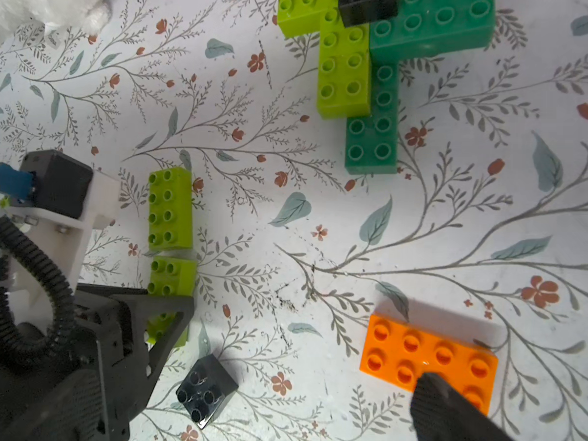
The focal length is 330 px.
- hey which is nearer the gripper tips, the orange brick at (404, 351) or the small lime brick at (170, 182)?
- the orange brick
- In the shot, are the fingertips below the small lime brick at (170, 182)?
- yes
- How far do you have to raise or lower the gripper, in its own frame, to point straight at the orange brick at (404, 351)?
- 2.5 inches down
